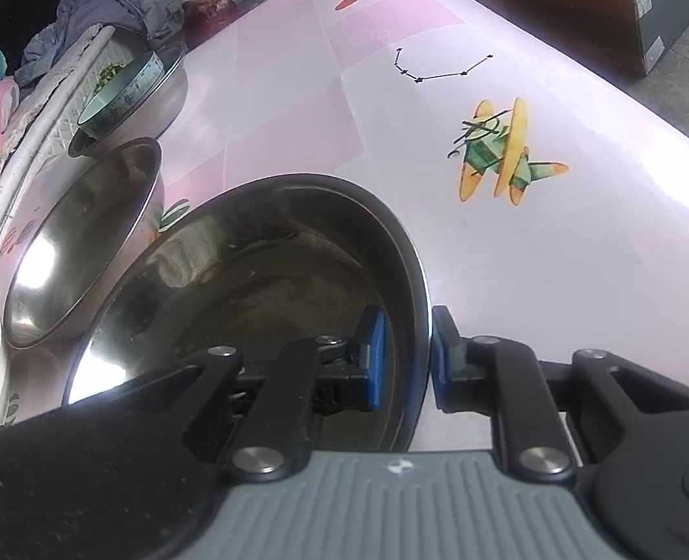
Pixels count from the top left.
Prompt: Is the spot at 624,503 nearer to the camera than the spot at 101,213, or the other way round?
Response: spot at 624,503

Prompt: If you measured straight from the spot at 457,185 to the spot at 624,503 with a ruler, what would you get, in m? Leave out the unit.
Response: 0.186

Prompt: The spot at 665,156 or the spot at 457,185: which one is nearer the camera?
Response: spot at 665,156

